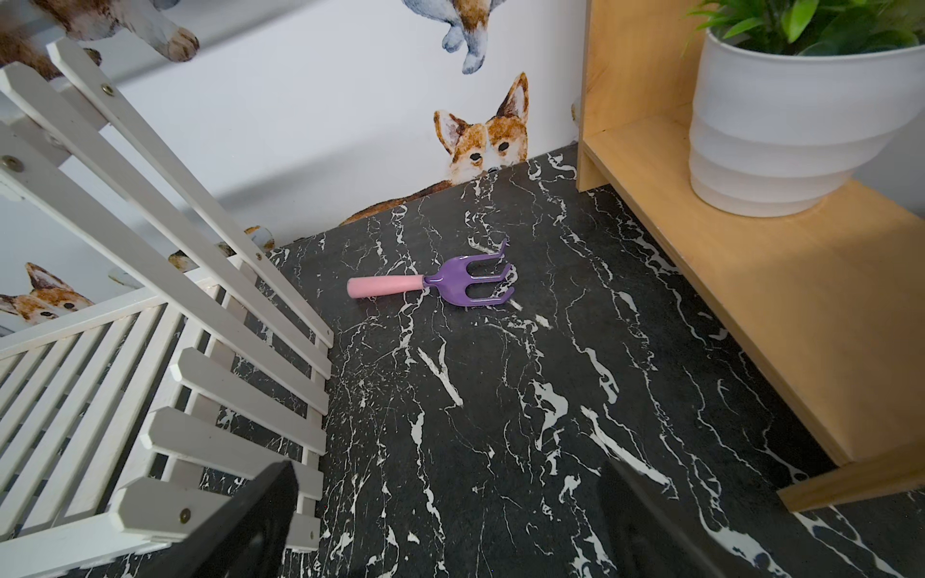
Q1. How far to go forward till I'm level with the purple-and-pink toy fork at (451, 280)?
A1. 29.5 centimeters.

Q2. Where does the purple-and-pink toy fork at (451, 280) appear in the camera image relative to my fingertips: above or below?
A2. Above.

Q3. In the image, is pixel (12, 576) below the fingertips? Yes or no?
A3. Yes.

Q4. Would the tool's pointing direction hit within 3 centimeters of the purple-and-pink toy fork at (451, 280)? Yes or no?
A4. No.

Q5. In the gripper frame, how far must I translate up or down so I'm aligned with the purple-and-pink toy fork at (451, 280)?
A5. 7.4 centimeters down.

